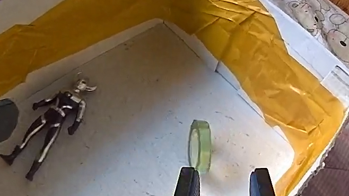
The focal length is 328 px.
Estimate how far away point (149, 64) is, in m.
0.34
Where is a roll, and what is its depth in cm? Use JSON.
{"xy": [201, 148], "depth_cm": 25.6}
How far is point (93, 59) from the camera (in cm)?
32.0
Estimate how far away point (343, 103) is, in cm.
25.6
